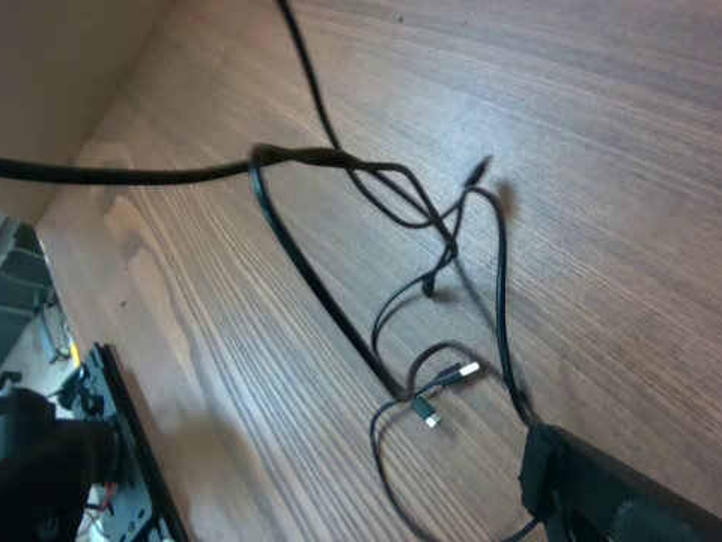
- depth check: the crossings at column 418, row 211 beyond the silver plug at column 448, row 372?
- Yes.
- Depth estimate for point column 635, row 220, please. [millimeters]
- 311 millimeters.
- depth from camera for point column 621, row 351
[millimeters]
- 295 millimeters.
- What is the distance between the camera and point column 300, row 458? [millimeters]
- 389 millimeters.
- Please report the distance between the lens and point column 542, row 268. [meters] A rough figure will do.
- 0.33 meters.
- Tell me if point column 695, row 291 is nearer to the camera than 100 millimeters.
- No.
